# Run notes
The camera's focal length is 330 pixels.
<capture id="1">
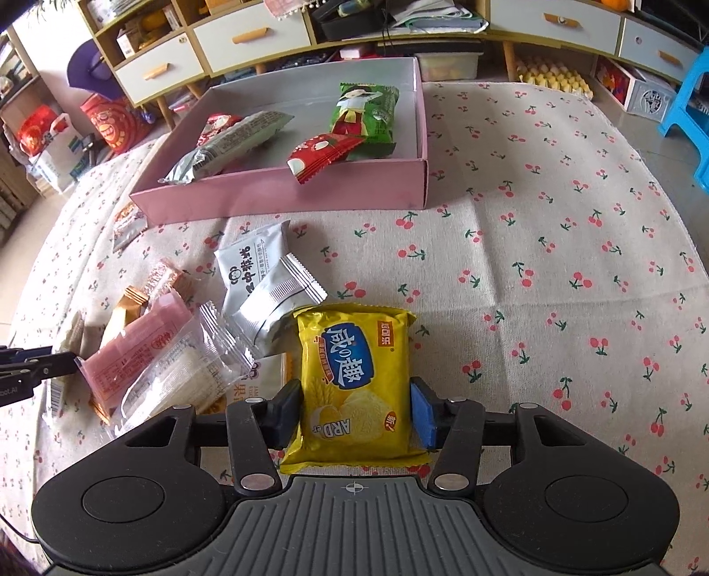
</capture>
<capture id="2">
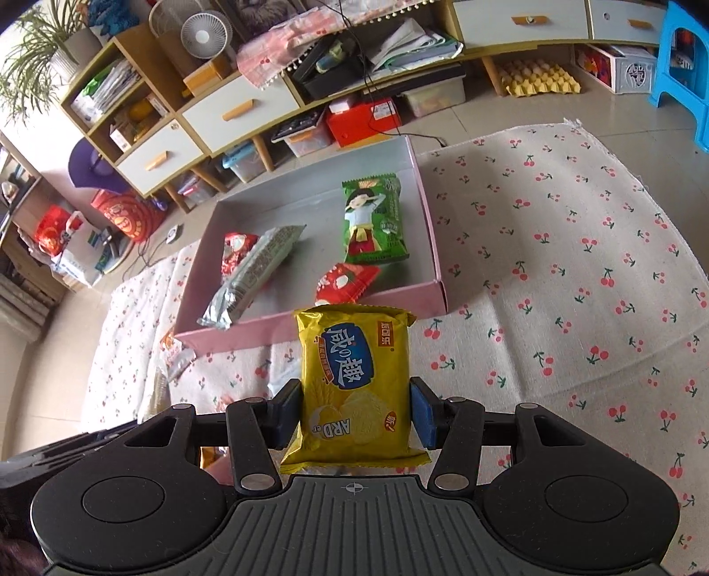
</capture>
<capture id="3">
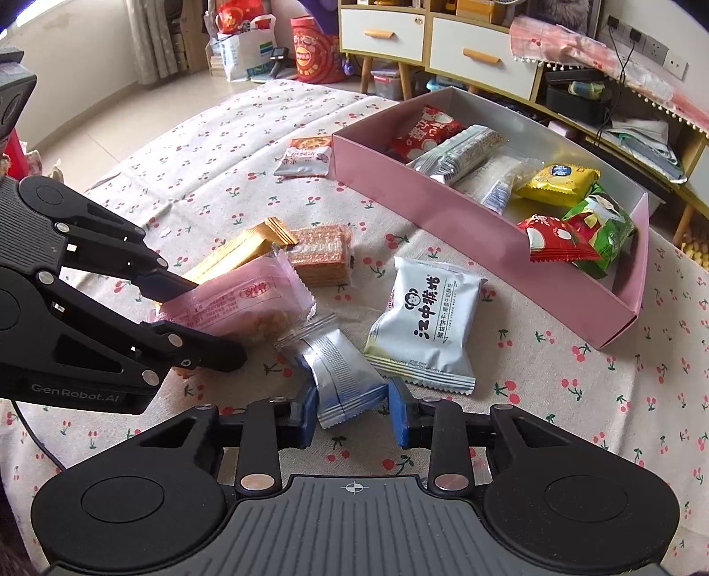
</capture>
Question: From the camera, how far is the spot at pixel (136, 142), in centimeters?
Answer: 113.2 cm

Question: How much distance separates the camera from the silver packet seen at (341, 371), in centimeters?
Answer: 13.3 cm

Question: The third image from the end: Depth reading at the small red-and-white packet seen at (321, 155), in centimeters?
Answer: 19.3 cm

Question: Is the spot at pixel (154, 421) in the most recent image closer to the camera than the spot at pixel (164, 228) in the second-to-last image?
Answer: Yes

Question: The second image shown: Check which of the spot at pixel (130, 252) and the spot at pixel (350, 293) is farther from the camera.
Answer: The spot at pixel (130, 252)

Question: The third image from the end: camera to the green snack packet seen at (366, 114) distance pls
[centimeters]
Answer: 22.2 cm

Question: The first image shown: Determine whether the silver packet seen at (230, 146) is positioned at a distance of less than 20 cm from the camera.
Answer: No

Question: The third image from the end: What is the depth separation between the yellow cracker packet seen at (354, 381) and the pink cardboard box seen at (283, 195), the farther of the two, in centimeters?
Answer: 10.6 cm

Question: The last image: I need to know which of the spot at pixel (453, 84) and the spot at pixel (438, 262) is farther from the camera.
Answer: The spot at pixel (453, 84)

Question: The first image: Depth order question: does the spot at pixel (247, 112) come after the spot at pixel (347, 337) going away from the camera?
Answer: Yes

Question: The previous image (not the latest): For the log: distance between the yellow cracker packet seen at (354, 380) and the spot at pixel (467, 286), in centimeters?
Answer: 16.8 cm

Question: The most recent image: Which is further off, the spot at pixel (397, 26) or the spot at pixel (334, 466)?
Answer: The spot at pixel (397, 26)

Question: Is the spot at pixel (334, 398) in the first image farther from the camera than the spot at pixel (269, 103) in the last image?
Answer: No

